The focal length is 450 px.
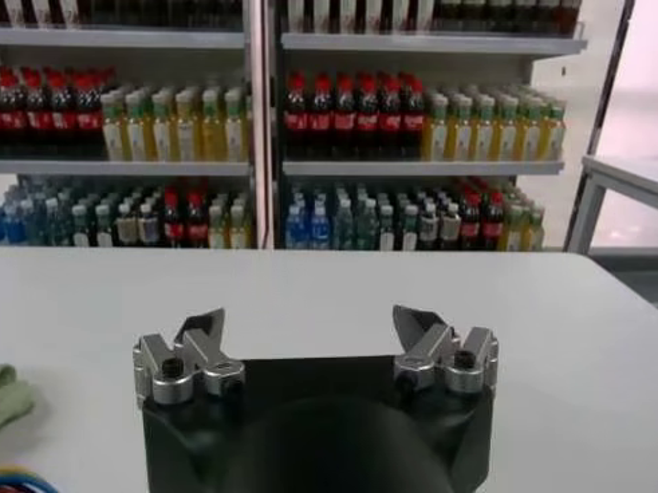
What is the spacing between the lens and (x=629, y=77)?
1.918m

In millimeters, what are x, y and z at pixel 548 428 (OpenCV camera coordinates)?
(163, 135, 329)

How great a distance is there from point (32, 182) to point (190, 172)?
2.283 ft

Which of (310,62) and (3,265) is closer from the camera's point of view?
(3,265)

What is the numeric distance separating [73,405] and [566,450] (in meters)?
0.363

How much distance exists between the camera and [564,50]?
4.269ft

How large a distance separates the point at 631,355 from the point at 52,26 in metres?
1.519

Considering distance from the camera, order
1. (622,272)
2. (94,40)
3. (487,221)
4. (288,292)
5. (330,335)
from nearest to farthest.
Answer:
(330,335) < (288,292) < (94,40) < (487,221) < (622,272)

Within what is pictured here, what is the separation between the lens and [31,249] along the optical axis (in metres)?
0.575

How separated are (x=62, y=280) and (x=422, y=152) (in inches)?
44.44

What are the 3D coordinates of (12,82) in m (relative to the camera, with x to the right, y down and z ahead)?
(-0.922, -0.478, 1.271)

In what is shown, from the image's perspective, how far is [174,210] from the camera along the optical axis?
1.405m

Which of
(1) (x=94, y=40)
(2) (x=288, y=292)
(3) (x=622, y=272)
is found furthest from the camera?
(3) (x=622, y=272)

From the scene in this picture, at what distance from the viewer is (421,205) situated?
150.6 cm

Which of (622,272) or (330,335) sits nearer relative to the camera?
(330,335)

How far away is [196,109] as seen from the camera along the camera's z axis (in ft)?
4.436

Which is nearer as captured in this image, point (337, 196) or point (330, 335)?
point (330, 335)

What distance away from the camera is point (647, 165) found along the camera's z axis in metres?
1.137

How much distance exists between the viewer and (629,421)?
338 mm

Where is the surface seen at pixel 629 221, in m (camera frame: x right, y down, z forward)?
(1.476, -0.121, 2.202)

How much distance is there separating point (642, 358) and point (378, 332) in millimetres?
242

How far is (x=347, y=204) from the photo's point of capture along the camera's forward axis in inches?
55.82

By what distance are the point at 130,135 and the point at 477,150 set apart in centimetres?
105.9
